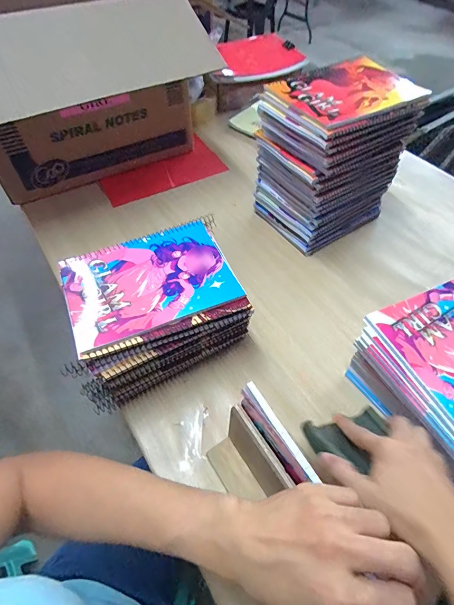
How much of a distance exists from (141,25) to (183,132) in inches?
8.26

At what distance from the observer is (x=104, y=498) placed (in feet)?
0.918

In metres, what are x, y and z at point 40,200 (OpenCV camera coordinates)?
(-0.400, -0.219, 0.726)

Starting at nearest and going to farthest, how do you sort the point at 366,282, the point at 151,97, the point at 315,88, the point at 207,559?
the point at 207,559 → the point at 315,88 → the point at 366,282 → the point at 151,97

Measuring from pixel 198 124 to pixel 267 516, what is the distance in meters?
1.025

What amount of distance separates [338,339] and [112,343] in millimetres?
332

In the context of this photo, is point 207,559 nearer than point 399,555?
No

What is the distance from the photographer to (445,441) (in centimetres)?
34.2

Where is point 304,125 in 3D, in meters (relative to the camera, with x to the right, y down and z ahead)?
(0.108, -0.246, 0.472)

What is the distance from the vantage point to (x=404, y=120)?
51.3cm

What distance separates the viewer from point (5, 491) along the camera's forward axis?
270 millimetres

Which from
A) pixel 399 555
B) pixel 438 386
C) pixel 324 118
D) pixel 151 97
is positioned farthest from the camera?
pixel 151 97

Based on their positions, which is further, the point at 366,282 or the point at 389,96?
the point at 366,282

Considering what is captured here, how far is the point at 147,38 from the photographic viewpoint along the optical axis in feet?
2.226

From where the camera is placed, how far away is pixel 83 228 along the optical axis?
0.811 m

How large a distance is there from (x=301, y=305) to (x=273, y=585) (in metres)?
0.396

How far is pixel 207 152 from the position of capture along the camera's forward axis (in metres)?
0.812

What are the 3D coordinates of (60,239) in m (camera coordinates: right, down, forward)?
(-0.398, -0.149, 0.810)

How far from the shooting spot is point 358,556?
0.665 feet

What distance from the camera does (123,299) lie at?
40.3cm

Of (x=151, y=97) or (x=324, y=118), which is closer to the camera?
(x=324, y=118)

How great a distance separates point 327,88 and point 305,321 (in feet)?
1.174

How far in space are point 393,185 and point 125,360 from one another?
707 millimetres
